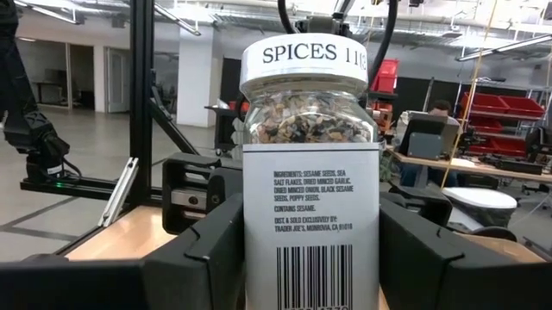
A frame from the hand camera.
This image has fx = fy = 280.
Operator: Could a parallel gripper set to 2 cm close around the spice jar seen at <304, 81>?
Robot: No
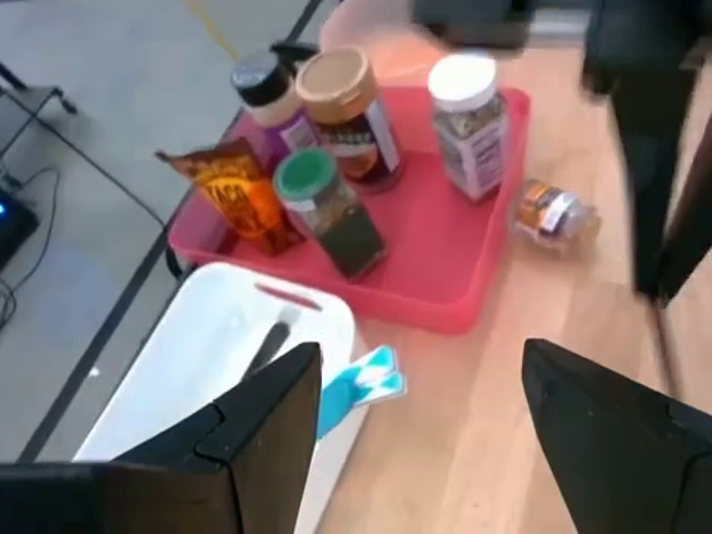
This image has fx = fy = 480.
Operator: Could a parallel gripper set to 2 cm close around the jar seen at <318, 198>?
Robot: No
